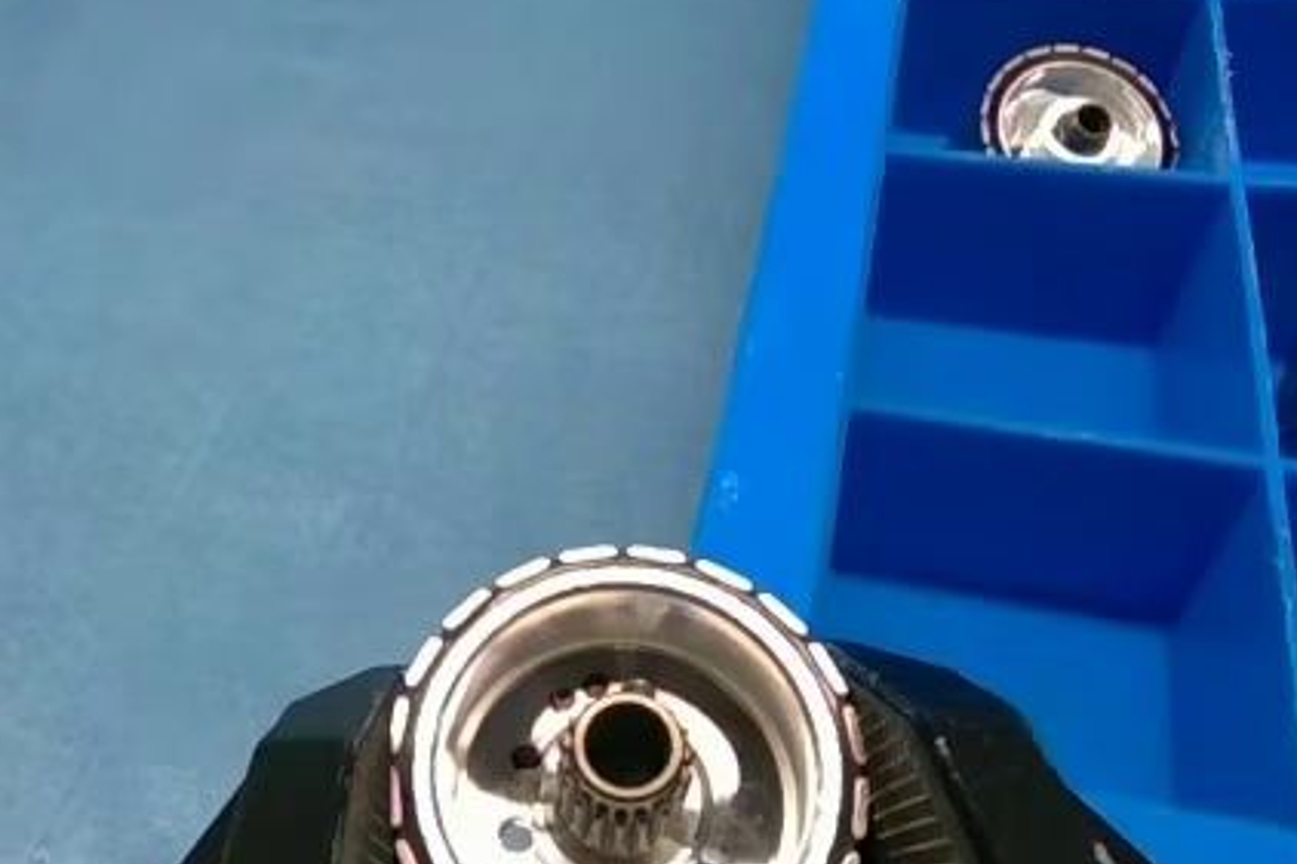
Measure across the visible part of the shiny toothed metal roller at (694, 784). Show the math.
Actual span: about 3.4 cm
Endpoints: (391, 784), (865, 784)
Apparent span = 865 - 391 = 474 px
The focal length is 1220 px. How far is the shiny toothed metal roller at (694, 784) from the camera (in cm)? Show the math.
Depth = focal length * actual span / apparent span = 1220 * 3.4 / 474 = 8.8 cm
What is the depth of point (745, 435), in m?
0.131
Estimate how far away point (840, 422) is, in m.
0.131
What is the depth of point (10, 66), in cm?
29.6
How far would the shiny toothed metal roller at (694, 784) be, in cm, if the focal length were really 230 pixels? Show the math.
Depth = focal length * actual span / apparent span = 230 * 3.4 / 474 = 1.6 cm
